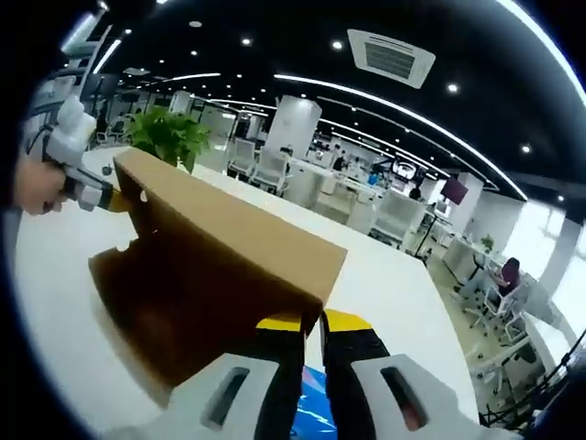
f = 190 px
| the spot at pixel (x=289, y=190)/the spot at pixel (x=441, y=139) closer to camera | the spot at pixel (x=289, y=190) |
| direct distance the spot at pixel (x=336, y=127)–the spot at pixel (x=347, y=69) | 295 centimetres |
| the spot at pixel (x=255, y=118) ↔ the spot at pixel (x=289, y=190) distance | 385 centimetres |
